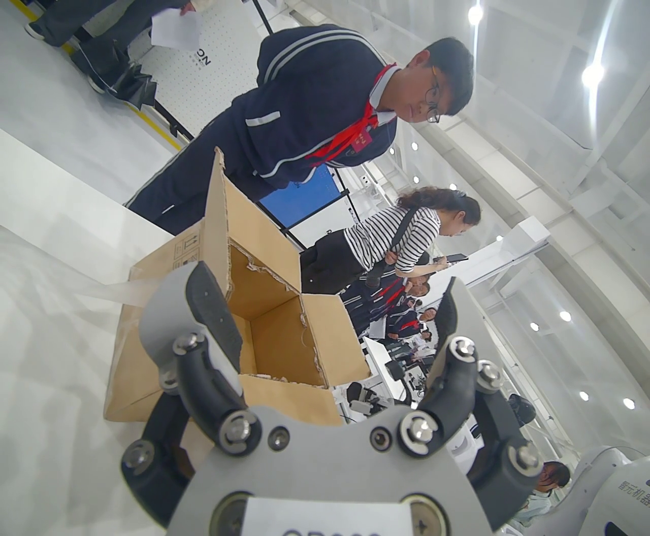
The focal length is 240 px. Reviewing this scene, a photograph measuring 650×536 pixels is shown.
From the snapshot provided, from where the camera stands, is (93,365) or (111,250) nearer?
(93,365)

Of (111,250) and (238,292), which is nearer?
(111,250)

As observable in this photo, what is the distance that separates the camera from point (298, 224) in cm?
383.1

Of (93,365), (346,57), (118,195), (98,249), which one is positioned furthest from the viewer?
(118,195)

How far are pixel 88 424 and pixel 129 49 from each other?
7.806ft

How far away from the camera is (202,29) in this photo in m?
1.588

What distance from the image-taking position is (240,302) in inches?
21.68

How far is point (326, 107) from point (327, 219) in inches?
127.94

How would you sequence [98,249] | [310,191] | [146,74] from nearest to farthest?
[98,249]
[146,74]
[310,191]

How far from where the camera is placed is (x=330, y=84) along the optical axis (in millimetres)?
704

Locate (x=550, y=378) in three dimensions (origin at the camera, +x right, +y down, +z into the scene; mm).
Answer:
(4541, 2271, 4675)

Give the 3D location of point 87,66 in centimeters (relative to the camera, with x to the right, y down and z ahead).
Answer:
(-156.7, -130.2, 137.7)

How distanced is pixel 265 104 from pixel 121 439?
0.861m

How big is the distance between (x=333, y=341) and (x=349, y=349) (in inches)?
1.83

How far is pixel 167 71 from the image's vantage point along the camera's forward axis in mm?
1704

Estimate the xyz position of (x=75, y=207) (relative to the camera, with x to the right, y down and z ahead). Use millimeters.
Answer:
(-396, -95, 353)

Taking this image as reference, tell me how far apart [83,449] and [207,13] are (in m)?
2.411

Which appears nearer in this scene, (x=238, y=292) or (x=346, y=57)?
(x=238, y=292)

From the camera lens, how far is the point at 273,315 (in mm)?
608

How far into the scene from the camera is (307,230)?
3.975 metres

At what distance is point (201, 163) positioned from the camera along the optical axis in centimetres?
80.8

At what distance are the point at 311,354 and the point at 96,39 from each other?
7.729 feet

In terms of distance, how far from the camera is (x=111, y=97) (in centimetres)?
153.3
